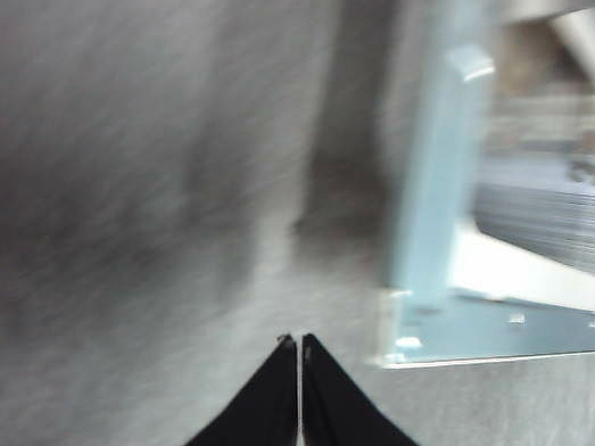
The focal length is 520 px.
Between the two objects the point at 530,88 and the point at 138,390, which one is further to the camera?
the point at 530,88

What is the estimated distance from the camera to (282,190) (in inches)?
6.24

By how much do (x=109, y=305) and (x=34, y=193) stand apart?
0.03 m

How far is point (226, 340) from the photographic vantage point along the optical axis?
15.0cm

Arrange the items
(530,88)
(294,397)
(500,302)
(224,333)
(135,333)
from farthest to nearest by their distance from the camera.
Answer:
(530,88)
(500,302)
(224,333)
(135,333)
(294,397)

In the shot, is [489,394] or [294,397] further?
[489,394]

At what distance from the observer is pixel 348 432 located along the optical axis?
0.08 m

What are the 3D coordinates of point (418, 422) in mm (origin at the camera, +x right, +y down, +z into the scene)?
(56, 93, 241)

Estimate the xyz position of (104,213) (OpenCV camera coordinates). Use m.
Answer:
(-0.044, -0.002, 0.119)

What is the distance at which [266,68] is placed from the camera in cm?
15.0

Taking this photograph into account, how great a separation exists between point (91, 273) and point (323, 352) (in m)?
0.06

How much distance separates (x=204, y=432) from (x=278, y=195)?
88 millimetres

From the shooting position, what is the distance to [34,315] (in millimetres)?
111

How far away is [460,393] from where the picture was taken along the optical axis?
271mm

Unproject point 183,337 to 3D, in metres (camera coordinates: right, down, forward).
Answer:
(-0.030, 0.031, 0.138)

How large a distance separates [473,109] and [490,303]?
0.07m

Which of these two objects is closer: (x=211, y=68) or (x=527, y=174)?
(x=211, y=68)

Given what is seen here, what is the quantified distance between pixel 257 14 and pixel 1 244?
0.293 ft

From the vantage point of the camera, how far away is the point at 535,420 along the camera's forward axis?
36.8cm

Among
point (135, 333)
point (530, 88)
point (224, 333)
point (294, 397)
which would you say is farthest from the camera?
point (530, 88)

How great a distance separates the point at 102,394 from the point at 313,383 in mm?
59

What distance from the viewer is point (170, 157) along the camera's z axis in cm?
13.0

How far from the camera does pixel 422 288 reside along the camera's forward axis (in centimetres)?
13.9
